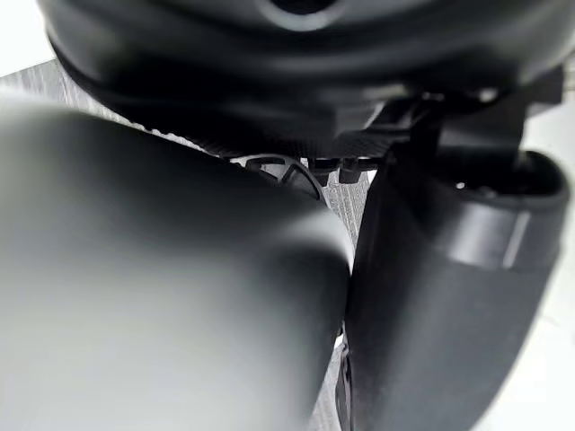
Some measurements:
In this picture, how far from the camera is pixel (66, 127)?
5.8 centimeters

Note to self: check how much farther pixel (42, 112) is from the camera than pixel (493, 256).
2.2 centimeters

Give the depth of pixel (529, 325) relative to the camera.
4.5 centimeters

